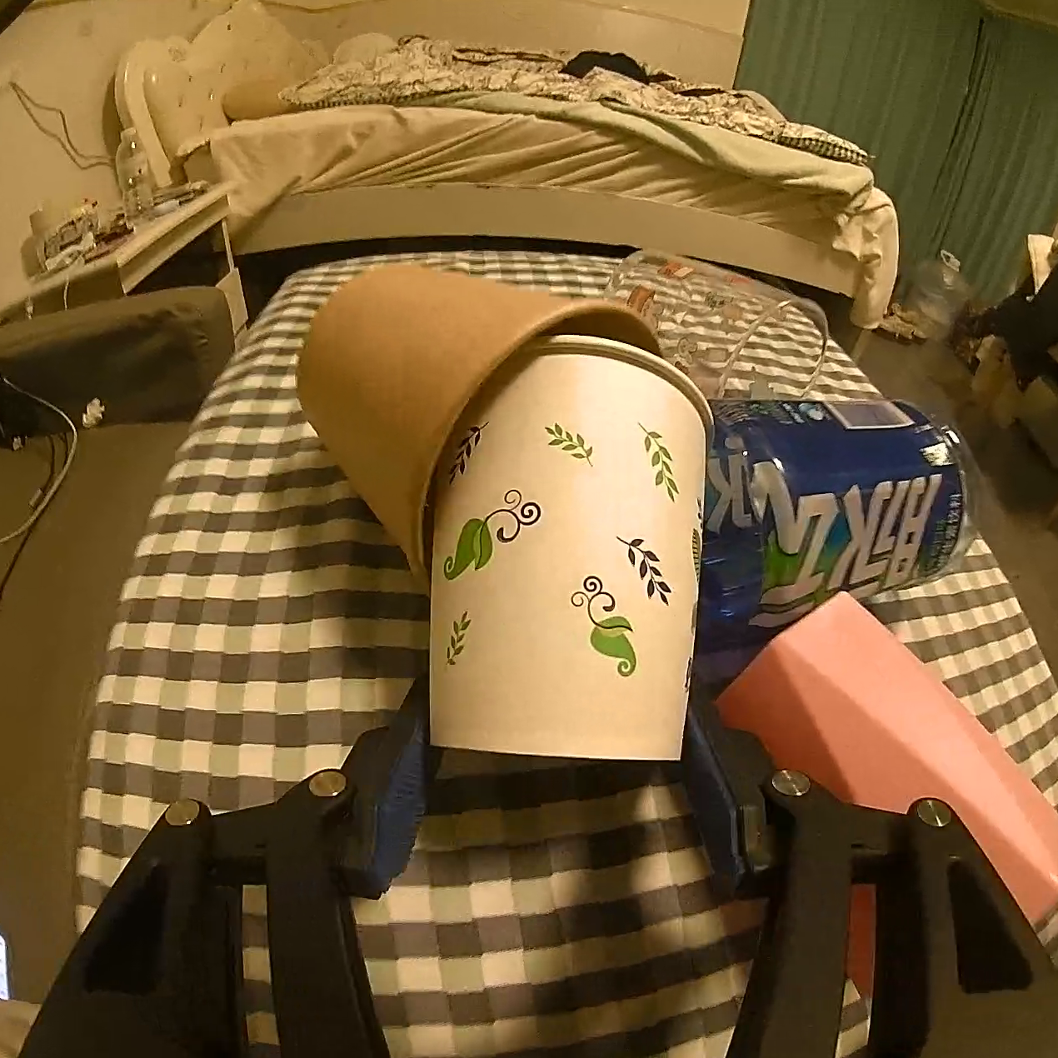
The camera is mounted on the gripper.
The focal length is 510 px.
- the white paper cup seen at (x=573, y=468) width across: 5.3 cm
